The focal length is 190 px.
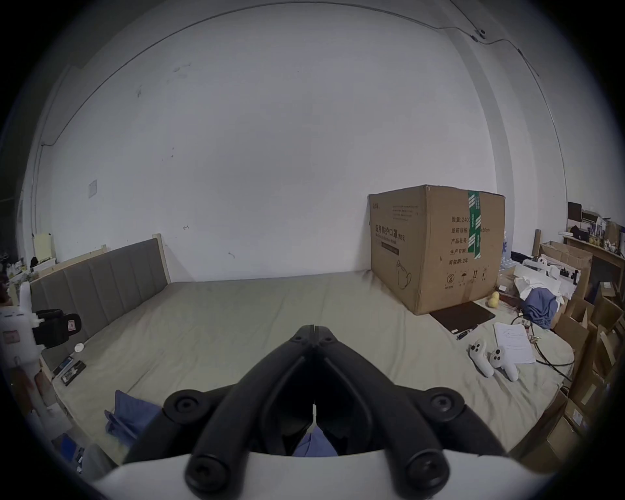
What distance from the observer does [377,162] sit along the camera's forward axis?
1055mm

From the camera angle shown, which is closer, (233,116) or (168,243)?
(233,116)

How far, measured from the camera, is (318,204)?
1115mm

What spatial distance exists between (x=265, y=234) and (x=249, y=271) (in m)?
0.27

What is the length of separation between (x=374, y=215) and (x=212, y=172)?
1.07 metres

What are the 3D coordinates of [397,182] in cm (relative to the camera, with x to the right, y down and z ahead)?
(56.1, -44.5, 108.5)

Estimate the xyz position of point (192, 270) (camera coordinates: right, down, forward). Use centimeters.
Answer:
(-87.3, 14.9, 117.1)

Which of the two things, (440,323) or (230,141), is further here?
(230,141)

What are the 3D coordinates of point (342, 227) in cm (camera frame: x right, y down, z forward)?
(19.2, -14.6, 115.3)

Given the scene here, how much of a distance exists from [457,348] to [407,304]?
1.025ft

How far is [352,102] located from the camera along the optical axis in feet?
3.13

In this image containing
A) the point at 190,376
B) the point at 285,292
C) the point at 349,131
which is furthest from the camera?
the point at 349,131

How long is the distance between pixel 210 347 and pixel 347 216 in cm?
100.2

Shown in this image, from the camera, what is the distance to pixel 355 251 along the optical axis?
118.9cm

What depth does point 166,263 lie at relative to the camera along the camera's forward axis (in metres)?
1.14

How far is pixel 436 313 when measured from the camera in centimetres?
60.9

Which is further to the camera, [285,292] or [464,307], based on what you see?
[285,292]

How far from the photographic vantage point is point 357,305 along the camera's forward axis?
0.76 metres

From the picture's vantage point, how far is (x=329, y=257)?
1.19m

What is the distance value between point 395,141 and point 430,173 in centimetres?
33.8

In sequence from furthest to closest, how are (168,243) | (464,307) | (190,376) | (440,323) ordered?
(168,243) > (464,307) > (440,323) > (190,376)

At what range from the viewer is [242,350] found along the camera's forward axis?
19.93 inches

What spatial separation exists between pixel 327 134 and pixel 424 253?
90.3 centimetres
